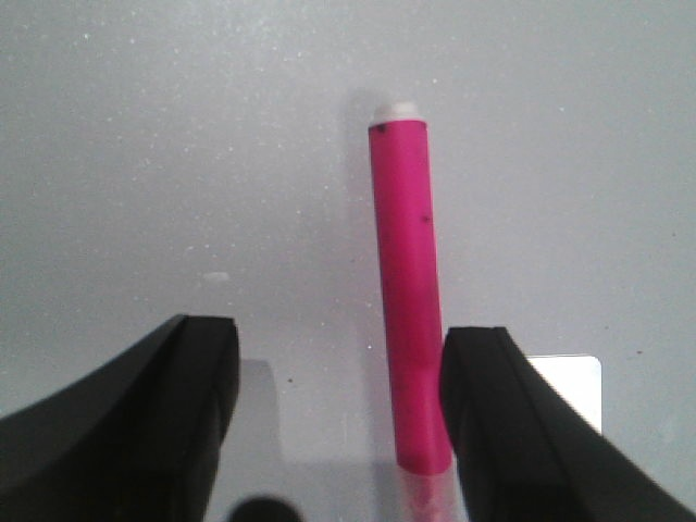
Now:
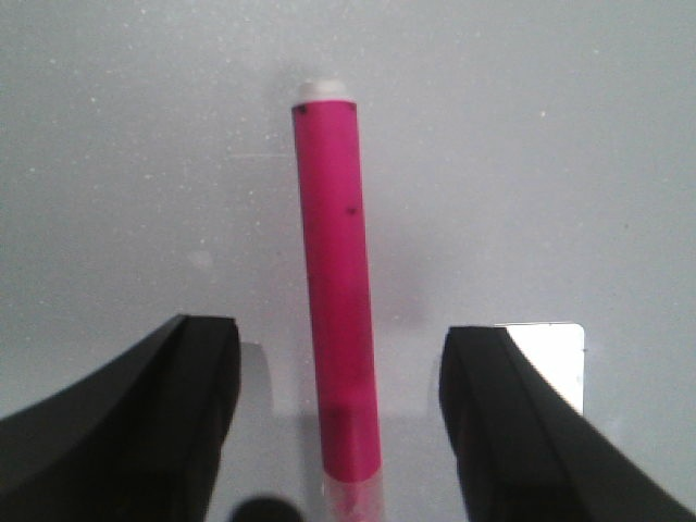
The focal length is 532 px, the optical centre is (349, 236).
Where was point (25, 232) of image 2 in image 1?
[124, 244]
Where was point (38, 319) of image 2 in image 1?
[133, 325]
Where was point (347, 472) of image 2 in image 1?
[421, 464]
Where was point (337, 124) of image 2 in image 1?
[412, 141]
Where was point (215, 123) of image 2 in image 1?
[296, 145]
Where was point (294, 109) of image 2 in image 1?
[371, 129]
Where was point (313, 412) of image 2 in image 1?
[384, 413]
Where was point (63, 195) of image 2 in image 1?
[159, 210]
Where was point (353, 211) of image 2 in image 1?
[427, 220]
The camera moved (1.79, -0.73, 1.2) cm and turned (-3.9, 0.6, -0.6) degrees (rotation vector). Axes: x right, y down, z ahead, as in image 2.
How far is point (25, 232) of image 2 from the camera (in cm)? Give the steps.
Match in image 1: (124, 244)
Lens distortion: small
With the camera's turn undone = (124, 244) rotated by (3.9, -0.6, 0.6) degrees = (117, 205)
Parallax in x = 117 − 25 = 92 px
Pixels from centre = 117 − 349 = -232 px
Depth = (focal length × move right − pixels from centre × move ahead) / parallax = (532 × 1.79 − (-232) × 1.2) / 92 = (952.28 − (-278.4)) / 92 = 1230.68 / 92 = 13.4 cm
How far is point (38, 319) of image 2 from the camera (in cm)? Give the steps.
Match in image 1: (133, 325)
Lens distortion: small
With the camera's turn undone = (133, 325) rotated by (3.9, -0.6, 0.6) degrees = (128, 286)
Parallax in x = 128 − 38 = 90 px
Pixels from centre = 128 − 349 = -221 px
Depth = (focal length × move right − pixels from centre × move ahead) / parallax = (532 × 1.79 − (-221) × 1.2) / 90 = (952.28 − (-265.2)) / 90 = 1217.48 / 90 = 13.5 cm
